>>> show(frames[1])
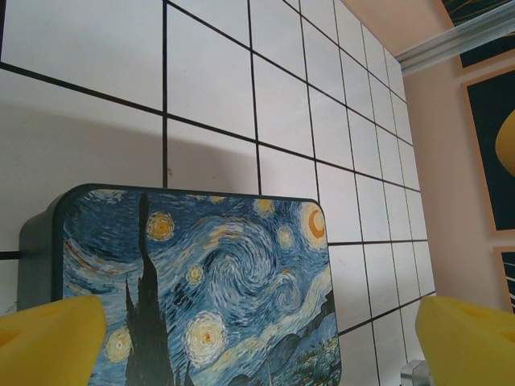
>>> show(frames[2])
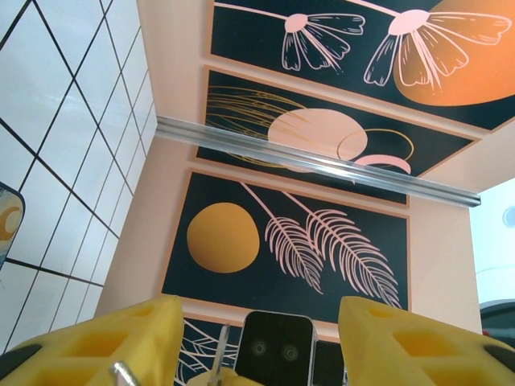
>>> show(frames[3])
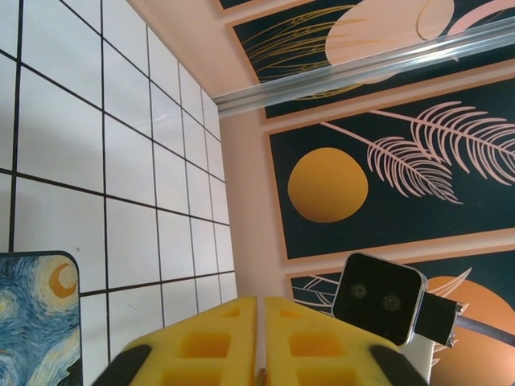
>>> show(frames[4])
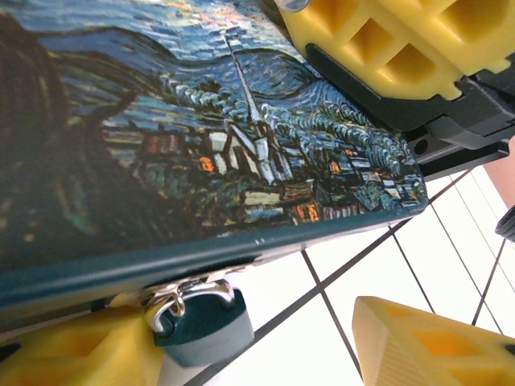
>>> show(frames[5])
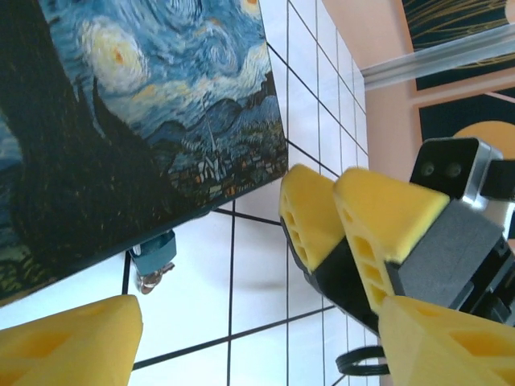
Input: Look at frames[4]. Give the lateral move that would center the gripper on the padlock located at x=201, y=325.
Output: left 14 mm
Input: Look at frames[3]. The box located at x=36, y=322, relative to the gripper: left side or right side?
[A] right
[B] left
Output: [B]
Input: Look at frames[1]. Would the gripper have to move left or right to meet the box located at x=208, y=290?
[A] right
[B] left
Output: [B]
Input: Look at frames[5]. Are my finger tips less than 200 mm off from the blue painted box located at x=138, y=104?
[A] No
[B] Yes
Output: [B]
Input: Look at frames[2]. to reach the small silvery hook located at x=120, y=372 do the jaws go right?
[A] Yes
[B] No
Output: [B]
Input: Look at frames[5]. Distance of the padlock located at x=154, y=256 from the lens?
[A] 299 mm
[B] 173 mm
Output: [B]
